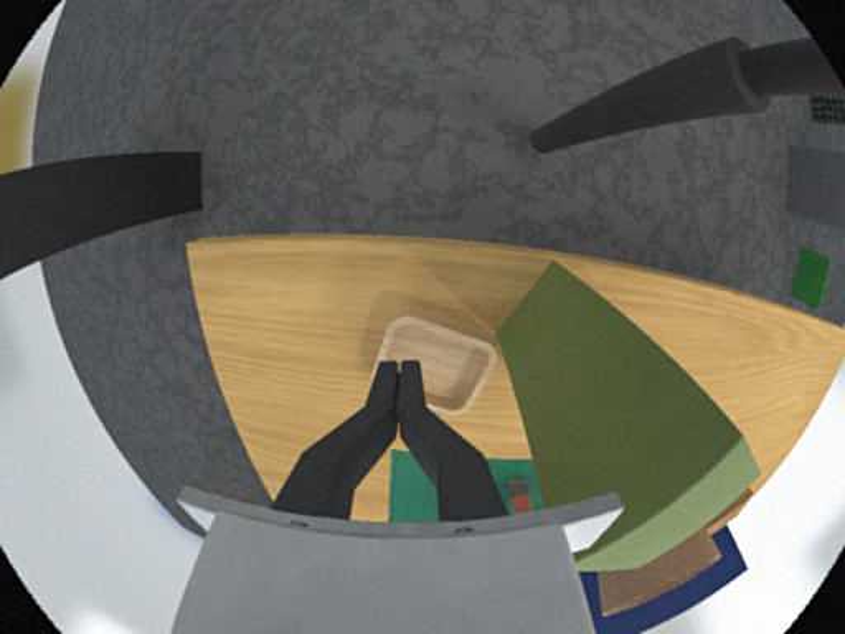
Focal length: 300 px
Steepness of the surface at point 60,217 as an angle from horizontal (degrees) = 90
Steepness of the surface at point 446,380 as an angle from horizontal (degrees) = 0
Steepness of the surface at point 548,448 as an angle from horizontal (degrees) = 90
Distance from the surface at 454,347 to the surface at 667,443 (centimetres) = 19.1
